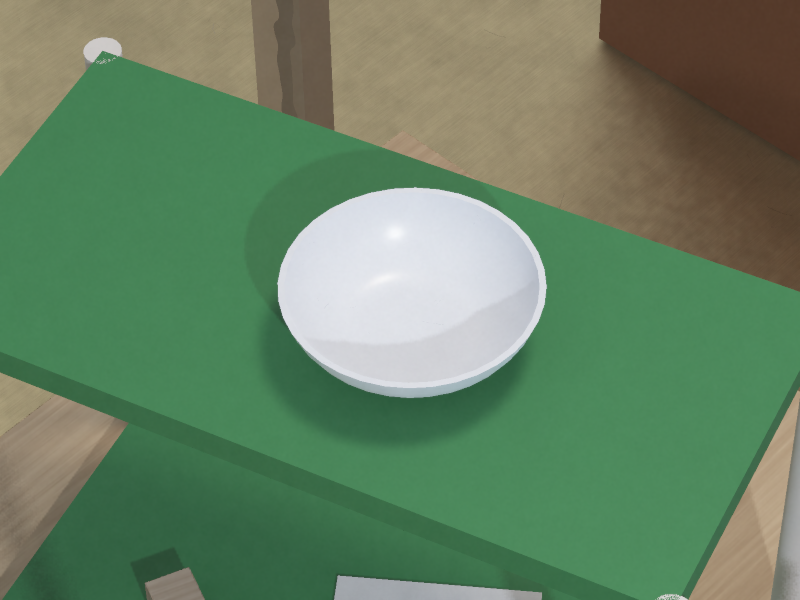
Question: Compare pixel <372, 134> with the bowl at pixel <412, 291>: which one is closer to the camera?
Answer: The bowl at pixel <412, 291>

Question: If I'm looking through this camera, how far away is pixel <602, 217>?
Answer: ~275cm

Question: what is distance of pixel <483, 187> to the camera
Answer: ~134cm

Question: Depth estimate for pixel <606, 543>, please.
Answer: ~120cm

Question: Which one is more in the foreground, pixel <695, 361> or pixel <10, 384>?
Answer: Pixel <695, 361>

Question: how far away is pixel <605, 109> from the camera in this shot
Answer: ~285cm

Question: Distance, pixel <606, 543> to the bowl at pixel <412, 291>?
Answer: ~16cm

